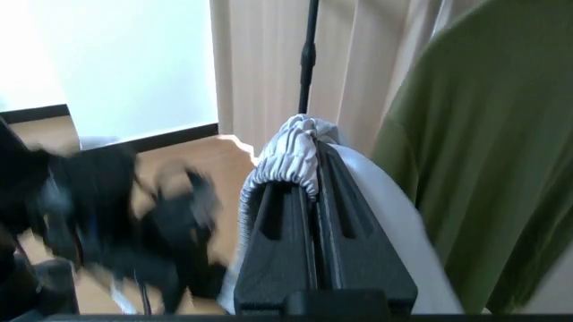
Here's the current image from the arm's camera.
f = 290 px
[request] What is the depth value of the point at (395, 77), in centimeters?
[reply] 68.1 cm
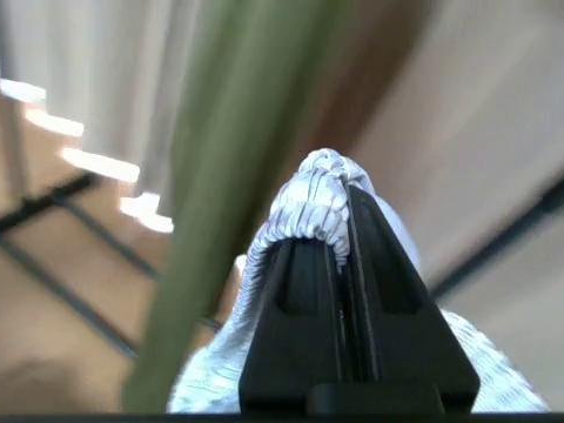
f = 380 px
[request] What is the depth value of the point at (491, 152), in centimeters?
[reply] 56.2 cm
